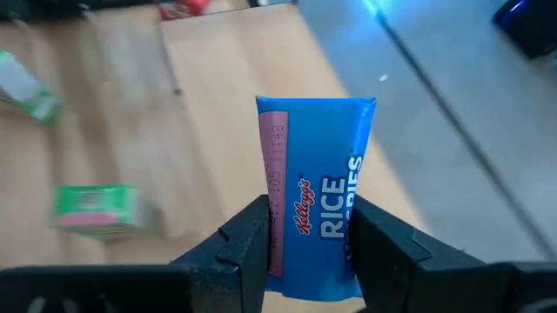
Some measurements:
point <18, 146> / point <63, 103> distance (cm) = 8.9
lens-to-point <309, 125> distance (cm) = 9.0
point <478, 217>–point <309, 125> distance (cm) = 175.3
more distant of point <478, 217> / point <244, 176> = point <478, 217>
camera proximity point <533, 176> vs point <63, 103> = point <63, 103>
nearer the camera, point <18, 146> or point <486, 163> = point <18, 146>
